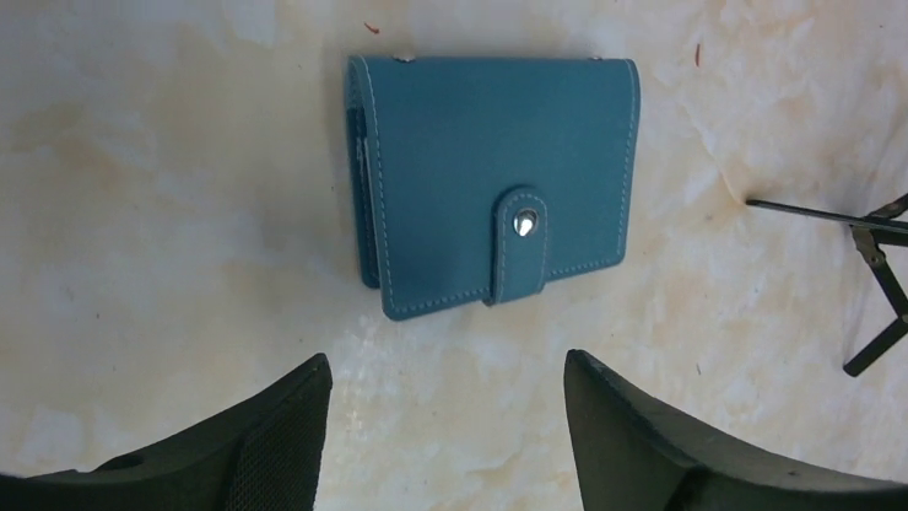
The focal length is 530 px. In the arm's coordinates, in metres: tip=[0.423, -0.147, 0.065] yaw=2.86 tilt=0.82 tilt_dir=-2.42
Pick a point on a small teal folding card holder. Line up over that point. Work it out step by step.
Small teal folding card holder: at (493, 140)
Spot straight below the gripper: (386, 326)
Offset right in the image ≈ 0.030 m
Offset up in the image ≈ 0.063 m
Image right, in the arm's axes = (cos(yaw), sin(yaw)) = (cos(2.86), sin(2.86)) = (-0.961, 0.278)
Image up, in the arm's axes = (-sin(yaw), cos(yaw)) = (-0.278, -0.961)
Move = offset right × image right + offset up × image up = 0.030 × (-0.961, 0.278) + 0.063 × (-0.278, -0.961) = (-0.046, -0.052) m
Target = tip + move = (0.423, -0.147) + (-0.046, -0.052) = (0.377, -0.199) m
Length of the move = √((-0.046)² + (-0.052)²) = 0.069 m
Lined up to begin with (within 0.02 m)? 0.069 ≥ 0.02, so no
